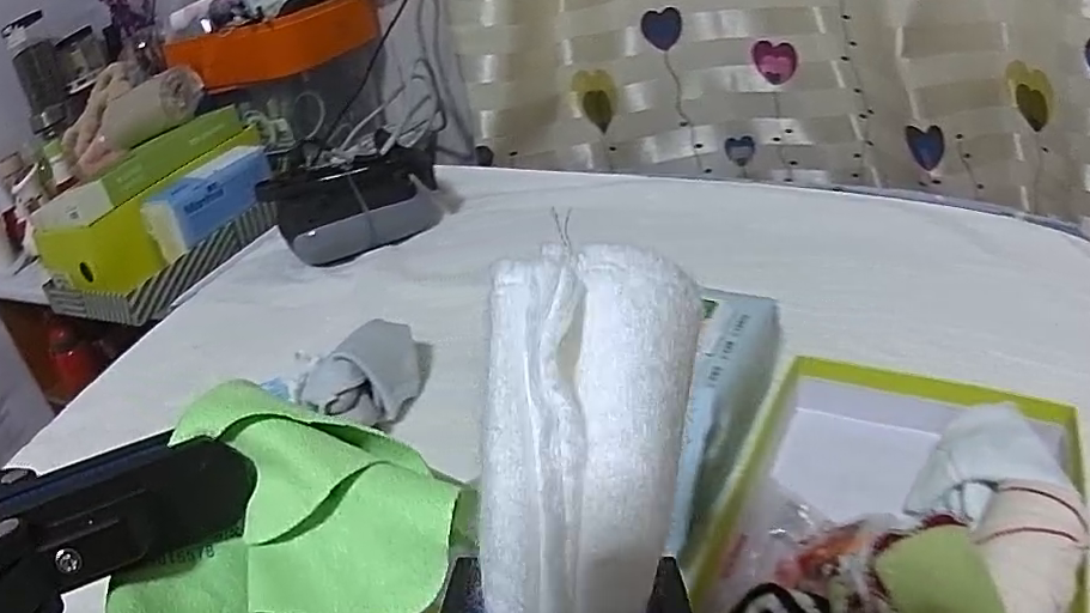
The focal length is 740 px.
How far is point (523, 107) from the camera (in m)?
0.762
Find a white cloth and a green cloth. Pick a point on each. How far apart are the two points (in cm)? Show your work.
White cloth: at (591, 335), depth ≈ 11.0 cm
Green cloth: at (936, 574), depth ≈ 20.4 cm
Difference in the image plane ≈ 13.0 cm
Depth difference = 20.4 − 11.0 = 9.4 cm
Total distance = √(difference in the image plane² + depth difference²) = √(13.0² + 9.4²) = 16.0 cm
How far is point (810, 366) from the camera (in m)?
0.359
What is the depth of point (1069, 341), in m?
0.381
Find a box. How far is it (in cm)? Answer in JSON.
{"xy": [152, 163], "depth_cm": 68.3}
